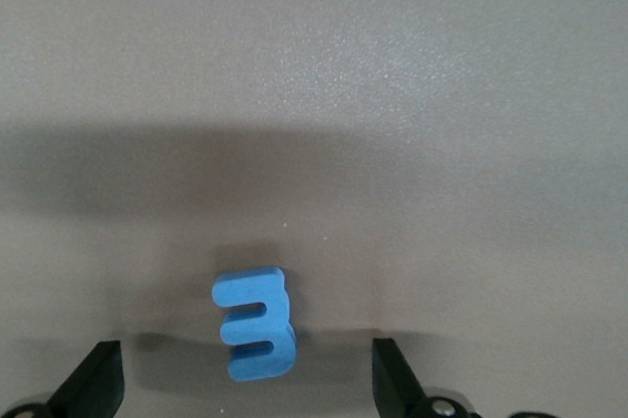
Q1. Please give the horizontal and the vertical move that line up the jaws with the blue foam letter. Report lengths in inches.
A1. right 0.2 inches, up 0.6 inches

Q2. Camera distance of the blue foam letter (inches)?
A2. 5.5 inches

